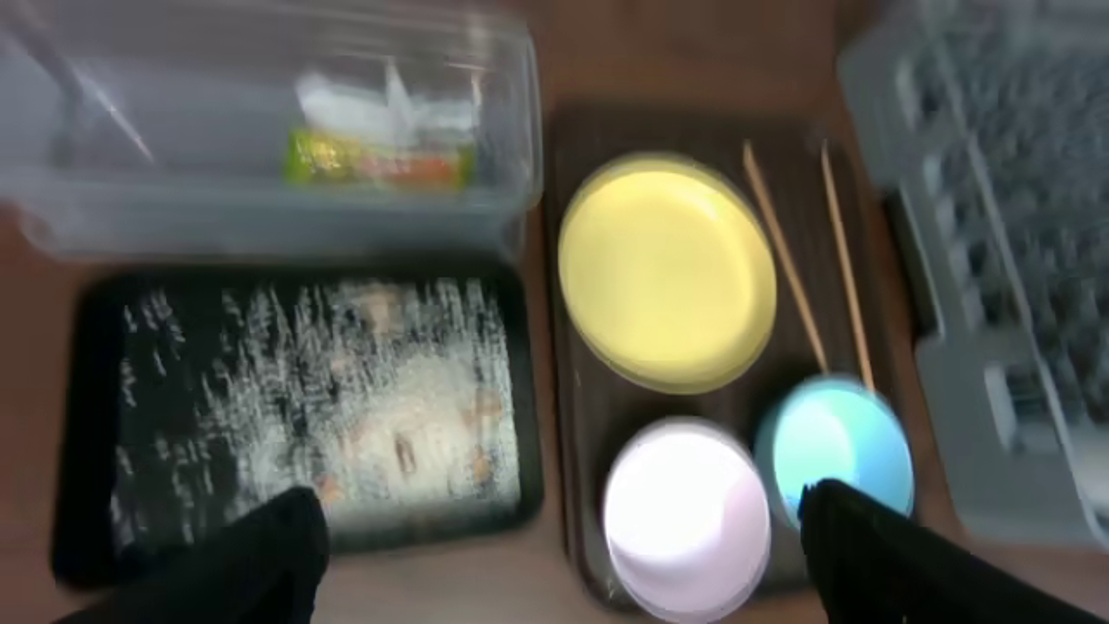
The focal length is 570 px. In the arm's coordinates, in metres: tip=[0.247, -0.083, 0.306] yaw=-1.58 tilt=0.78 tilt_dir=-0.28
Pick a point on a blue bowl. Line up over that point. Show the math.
Blue bowl: at (829, 435)
Where the gripper would land: (438, 486)
Gap right in the picture ≈ 0.308 m
Gap up in the picture ≈ 0.042 m
Picture right, in the arm's axes = (cos(yaw), sin(yaw)) = (cos(-1.58), sin(-1.58)) = (-0.009, -1.000)
Picture up, in the arm's axes = (-sin(yaw), cos(yaw)) = (1.000, -0.009)
Move = gap right * picture right + gap up * picture up = 0.308 * (-0.009, -1.000) + 0.042 * (1.000, -0.009) = (0.039, -0.308) m
New position = tip + move = (0.247, -0.083) + (0.039, -0.308) = (0.286, -0.391) m
Length of the move = sqrt(0.039^2 + (-0.308)^2) = 0.310 m
Lined up before the move (within 0.02 m)? 0.310 >= 0.02, so no
